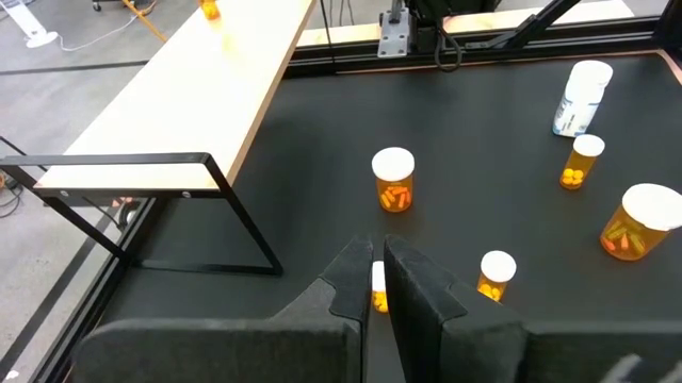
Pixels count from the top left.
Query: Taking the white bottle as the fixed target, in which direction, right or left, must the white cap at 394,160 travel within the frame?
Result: right
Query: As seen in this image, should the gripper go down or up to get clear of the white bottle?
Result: down
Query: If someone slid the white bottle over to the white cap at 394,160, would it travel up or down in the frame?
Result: down
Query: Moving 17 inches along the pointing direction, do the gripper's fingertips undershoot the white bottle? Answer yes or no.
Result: no
